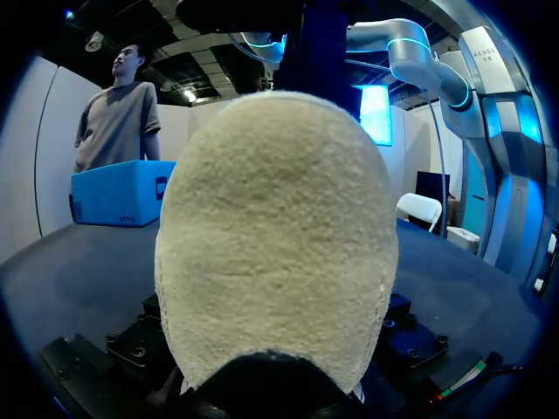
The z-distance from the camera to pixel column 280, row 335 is 3.7 cm.
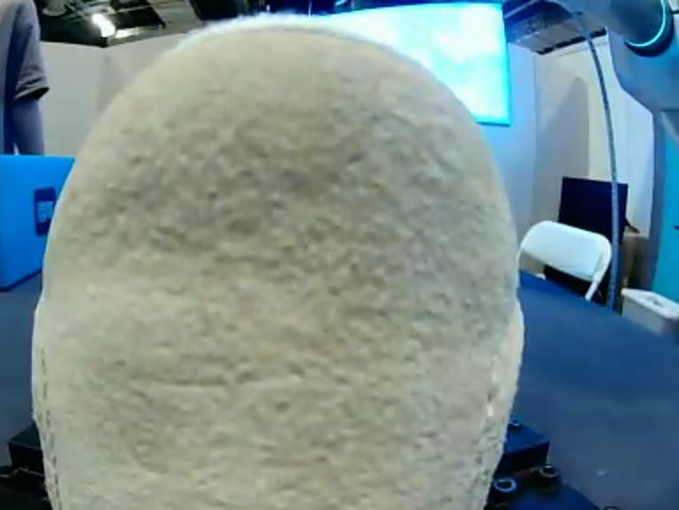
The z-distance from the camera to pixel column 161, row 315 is 3.9 cm.
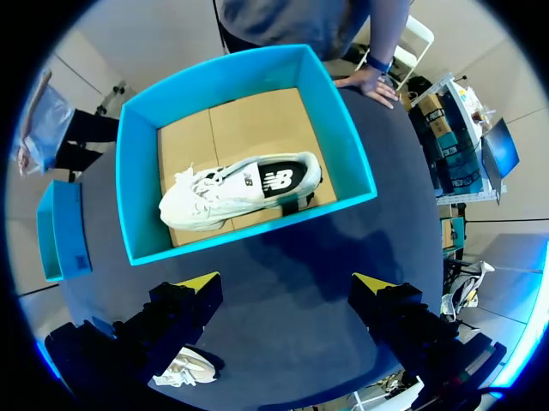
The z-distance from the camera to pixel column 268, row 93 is 35.1 cm.
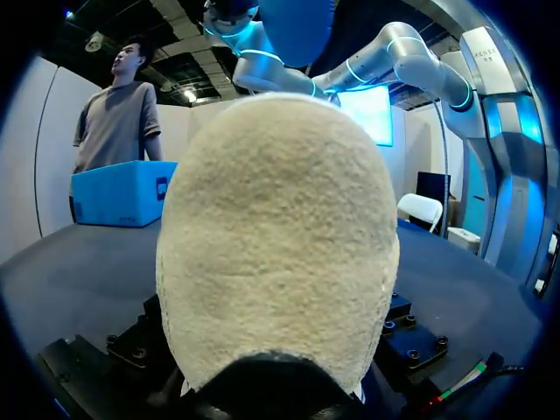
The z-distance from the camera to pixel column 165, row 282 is 4.3 cm.
